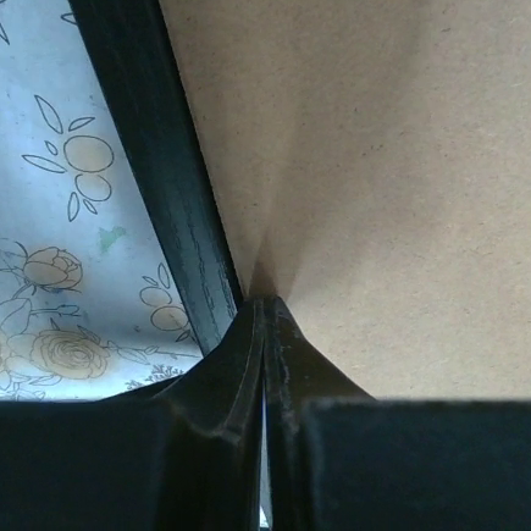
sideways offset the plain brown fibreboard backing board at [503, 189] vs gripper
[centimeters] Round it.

6 cm to the right.

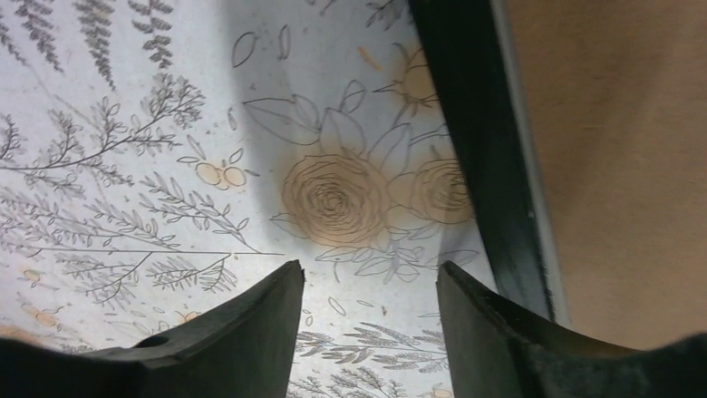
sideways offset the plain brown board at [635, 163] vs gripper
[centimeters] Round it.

7 cm to the right.

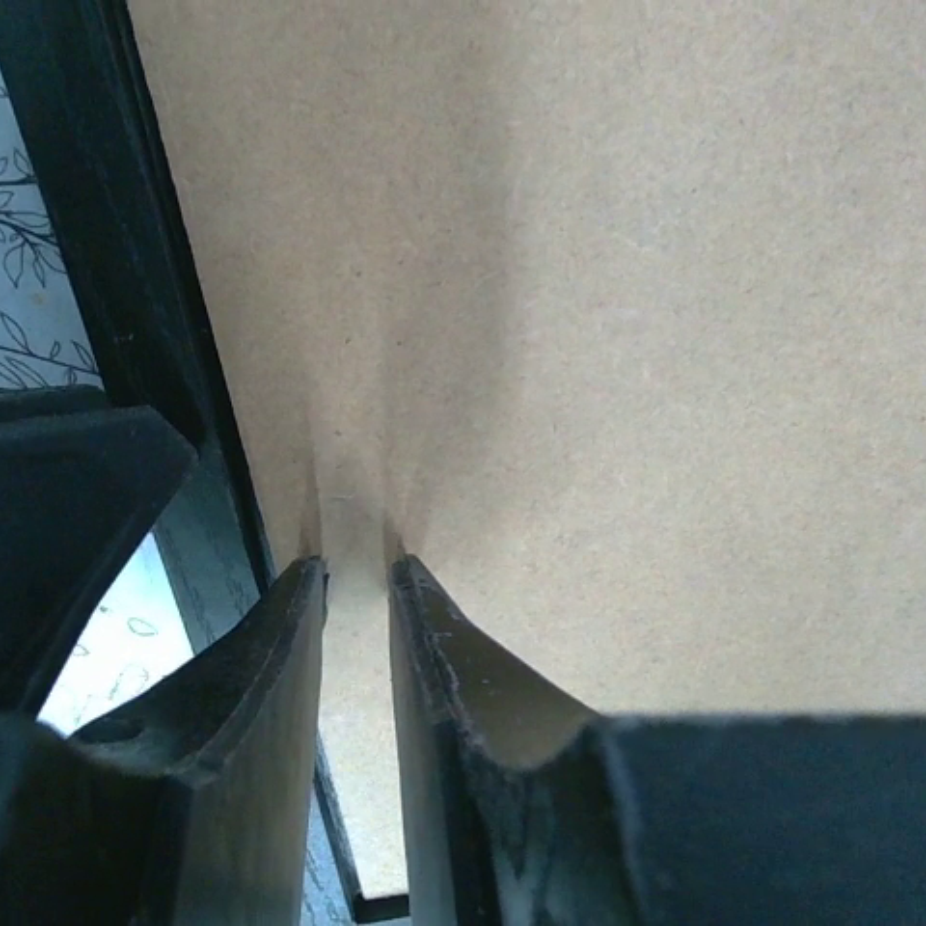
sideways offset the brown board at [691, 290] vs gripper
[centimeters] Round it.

5 cm to the right.

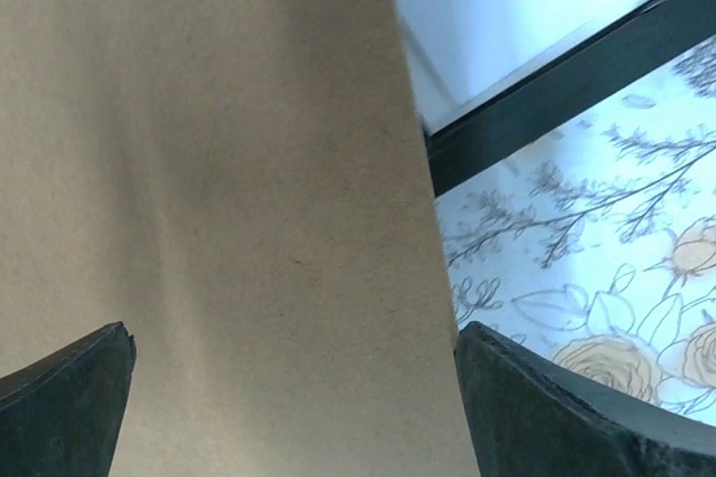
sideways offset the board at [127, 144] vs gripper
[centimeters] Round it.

5 cm to the left.

